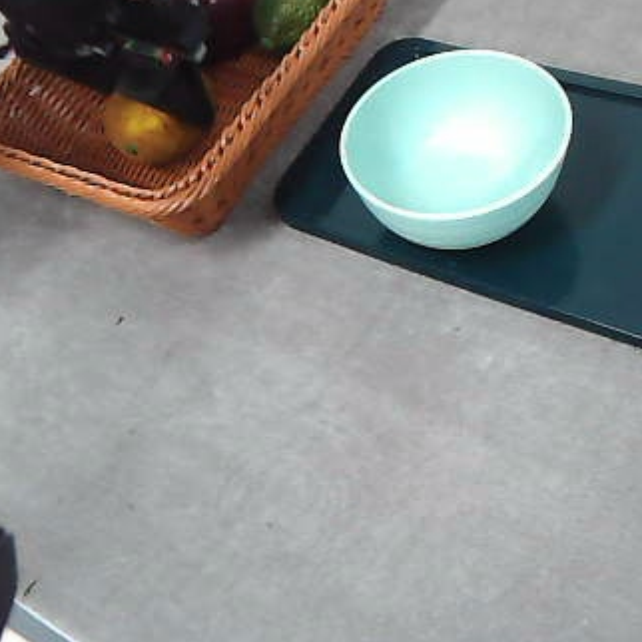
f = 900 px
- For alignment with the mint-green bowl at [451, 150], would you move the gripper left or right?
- Right
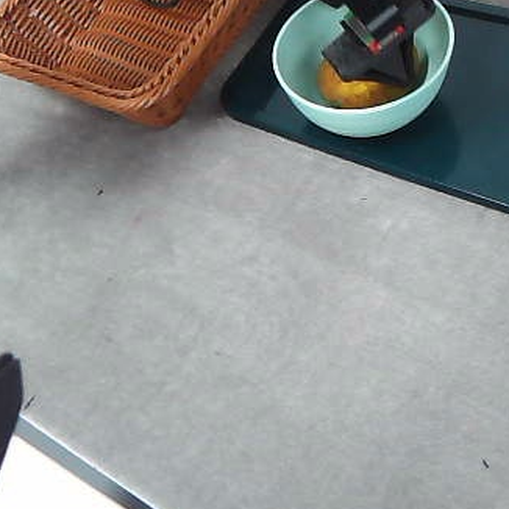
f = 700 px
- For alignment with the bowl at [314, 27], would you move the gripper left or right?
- Right
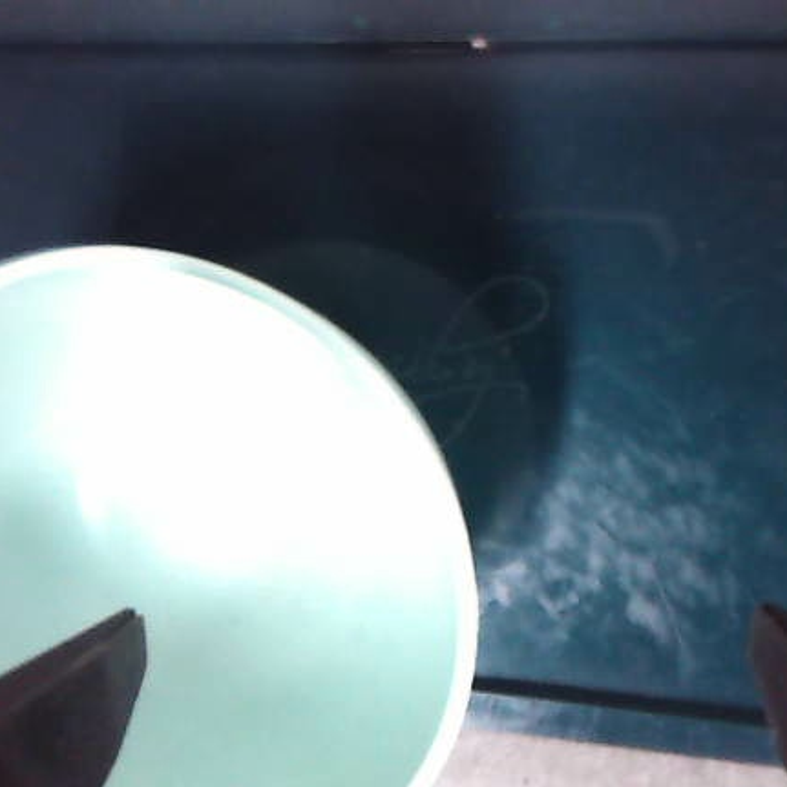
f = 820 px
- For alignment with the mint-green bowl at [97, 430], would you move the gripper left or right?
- Left
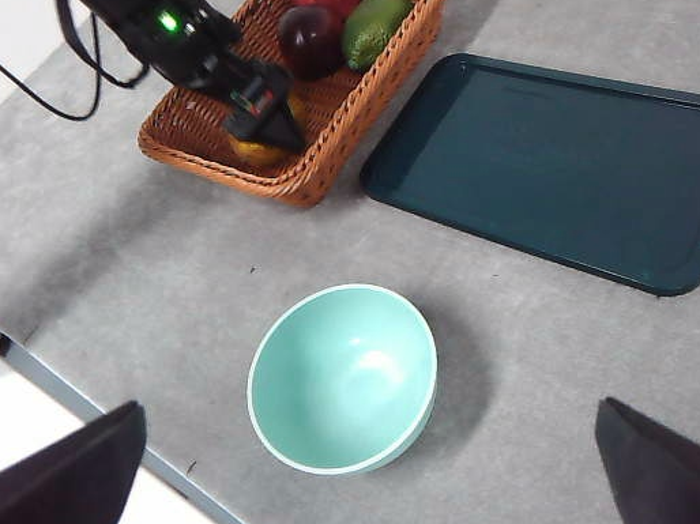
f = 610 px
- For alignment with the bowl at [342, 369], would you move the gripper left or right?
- Left
